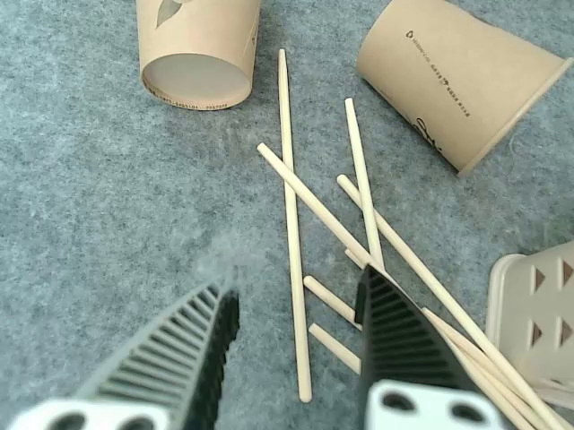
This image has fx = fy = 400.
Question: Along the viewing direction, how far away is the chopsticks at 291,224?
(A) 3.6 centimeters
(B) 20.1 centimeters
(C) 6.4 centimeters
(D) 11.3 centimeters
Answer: (B) 20.1 centimeters

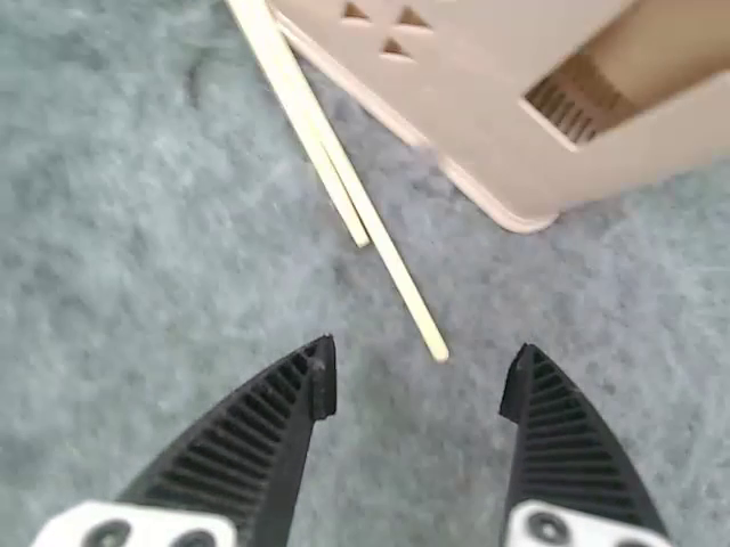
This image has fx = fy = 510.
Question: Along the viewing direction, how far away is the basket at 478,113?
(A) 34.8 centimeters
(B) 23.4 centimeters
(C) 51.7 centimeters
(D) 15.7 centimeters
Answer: (D) 15.7 centimeters

